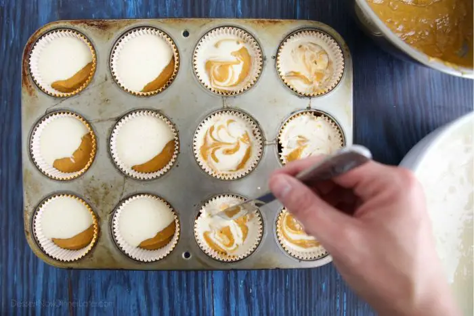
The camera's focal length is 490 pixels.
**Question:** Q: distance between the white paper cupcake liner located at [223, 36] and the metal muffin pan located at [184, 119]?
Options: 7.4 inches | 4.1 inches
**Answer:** 4.1 inches

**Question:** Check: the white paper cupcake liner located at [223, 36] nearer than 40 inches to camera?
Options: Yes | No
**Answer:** Yes

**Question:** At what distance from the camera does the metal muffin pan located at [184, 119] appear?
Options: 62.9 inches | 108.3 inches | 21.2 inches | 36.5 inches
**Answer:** 21.2 inches

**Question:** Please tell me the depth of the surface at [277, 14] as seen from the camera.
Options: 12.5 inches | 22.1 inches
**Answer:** 22.1 inches

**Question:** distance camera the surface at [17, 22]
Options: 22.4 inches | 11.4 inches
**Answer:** 22.4 inches

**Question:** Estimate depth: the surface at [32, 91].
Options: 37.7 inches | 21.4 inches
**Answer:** 21.4 inches

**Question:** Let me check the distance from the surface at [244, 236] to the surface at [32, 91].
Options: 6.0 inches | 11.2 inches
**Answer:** 11.2 inches

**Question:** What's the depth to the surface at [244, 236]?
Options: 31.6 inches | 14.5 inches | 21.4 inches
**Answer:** 21.4 inches

